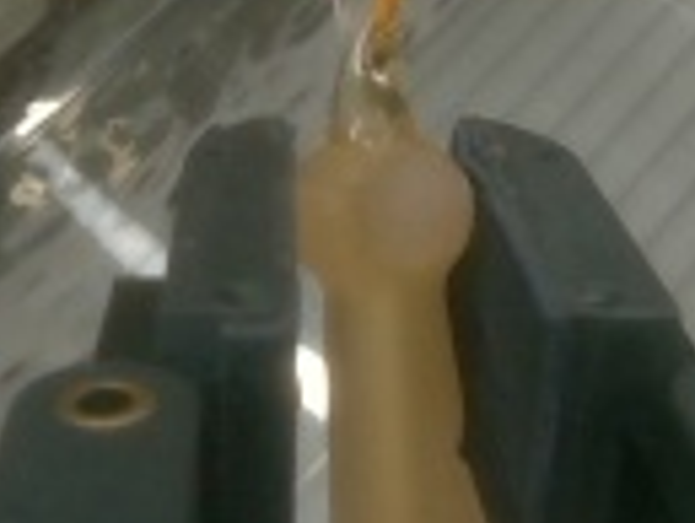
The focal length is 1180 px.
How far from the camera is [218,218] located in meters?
0.087

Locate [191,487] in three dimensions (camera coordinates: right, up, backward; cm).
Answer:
(-0.9, -1.2, -6.4)

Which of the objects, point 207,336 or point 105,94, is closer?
point 207,336

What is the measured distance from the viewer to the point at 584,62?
0.265 meters

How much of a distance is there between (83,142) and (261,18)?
4.2 centimetres

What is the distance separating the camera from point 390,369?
0.296 ft

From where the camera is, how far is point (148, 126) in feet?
0.656

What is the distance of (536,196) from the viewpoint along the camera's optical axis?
0.286ft

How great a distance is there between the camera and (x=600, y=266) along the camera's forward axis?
80 mm

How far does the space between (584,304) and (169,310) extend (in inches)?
1.05

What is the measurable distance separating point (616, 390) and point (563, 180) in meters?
0.019

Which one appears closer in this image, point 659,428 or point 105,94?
point 659,428

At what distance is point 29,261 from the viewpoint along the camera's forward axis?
7.69 inches

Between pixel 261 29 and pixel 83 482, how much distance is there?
158mm

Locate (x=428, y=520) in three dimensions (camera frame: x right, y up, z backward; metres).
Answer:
(0.005, -0.018, -0.085)

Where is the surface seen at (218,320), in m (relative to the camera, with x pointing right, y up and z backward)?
(-0.009, -0.004, -0.077)

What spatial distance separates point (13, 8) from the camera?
0.196 metres

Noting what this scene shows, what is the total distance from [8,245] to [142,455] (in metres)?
0.131

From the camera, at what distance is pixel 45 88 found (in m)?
0.216
